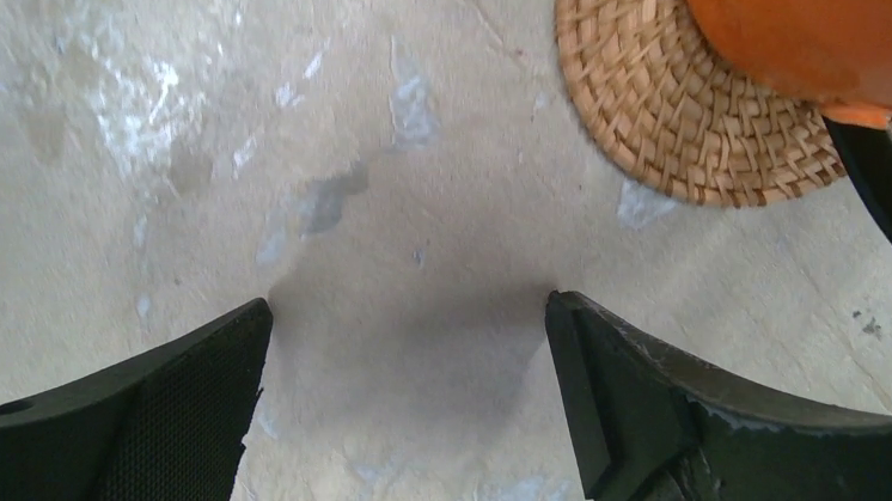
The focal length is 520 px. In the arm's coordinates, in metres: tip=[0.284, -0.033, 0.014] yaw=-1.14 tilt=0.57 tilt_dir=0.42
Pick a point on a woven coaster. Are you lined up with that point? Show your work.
Woven coaster: pixel (722, 142)
Going straight down, the gripper lands at: (417, 300)
Error right in the image ≈ 0.083 m
Error up in the image ≈ 0.048 m
Image right, in the arm's axes = (cos(yaw), sin(yaw)) = (cos(-1.14), sin(-1.14)) = (0.418, -0.909)
Image up, in the arm's axes = (-sin(yaw), cos(yaw)) = (0.909, 0.418)
Move = error right × image right + error up × image up = 0.083 × (0.418, -0.909) + 0.048 × (0.909, 0.418) = (0.078, -0.055) m
Target = tip + move = (0.284, -0.033) + (0.078, -0.055) = (0.362, -0.088) m
Length of the move = √(0.078² + (-0.055)²) = 0.095 m
Lined up (within 0.02 m)? 0.095 ≥ 0.02, so no
